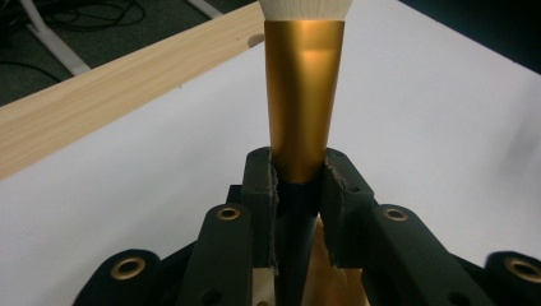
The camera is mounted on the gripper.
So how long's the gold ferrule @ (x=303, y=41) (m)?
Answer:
0.049
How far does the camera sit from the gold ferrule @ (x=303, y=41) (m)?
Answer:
0.074
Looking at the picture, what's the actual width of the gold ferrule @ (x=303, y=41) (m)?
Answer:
0.020
